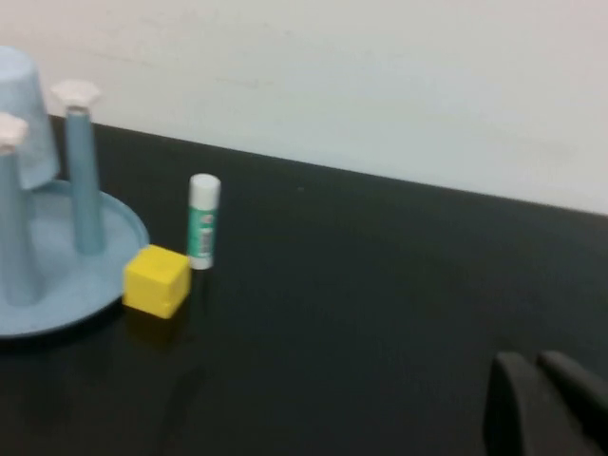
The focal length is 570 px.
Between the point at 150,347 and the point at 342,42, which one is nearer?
the point at 150,347

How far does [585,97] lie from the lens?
0.534m

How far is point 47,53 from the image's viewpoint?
1.766 ft

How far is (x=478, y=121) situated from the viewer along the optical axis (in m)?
0.551

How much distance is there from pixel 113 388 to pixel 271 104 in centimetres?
31.8

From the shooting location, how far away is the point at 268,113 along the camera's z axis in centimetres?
55.5

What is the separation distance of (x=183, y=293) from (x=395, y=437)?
16.3cm

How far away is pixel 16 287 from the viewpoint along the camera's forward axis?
1.165 ft

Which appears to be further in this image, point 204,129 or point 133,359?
point 204,129

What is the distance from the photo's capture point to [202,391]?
33.5 cm

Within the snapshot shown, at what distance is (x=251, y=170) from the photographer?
0.538 meters

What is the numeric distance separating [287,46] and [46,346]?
0.325 metres

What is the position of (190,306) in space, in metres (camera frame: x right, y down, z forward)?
(-0.072, 0.048, 0.386)

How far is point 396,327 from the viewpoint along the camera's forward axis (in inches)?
16.09

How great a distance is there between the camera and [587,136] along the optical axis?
1.827 feet

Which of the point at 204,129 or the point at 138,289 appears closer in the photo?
the point at 138,289

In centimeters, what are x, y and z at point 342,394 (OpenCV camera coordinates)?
(2.8, 9.8, 35.3)

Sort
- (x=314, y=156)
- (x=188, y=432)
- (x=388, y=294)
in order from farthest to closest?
(x=314, y=156) > (x=388, y=294) > (x=188, y=432)

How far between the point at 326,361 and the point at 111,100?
34.3 cm

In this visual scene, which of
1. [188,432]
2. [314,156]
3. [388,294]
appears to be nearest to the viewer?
[188,432]

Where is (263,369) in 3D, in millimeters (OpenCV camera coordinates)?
(-21, 83, 357)

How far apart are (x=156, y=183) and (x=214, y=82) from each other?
0.390 feet

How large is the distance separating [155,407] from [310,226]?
212 millimetres
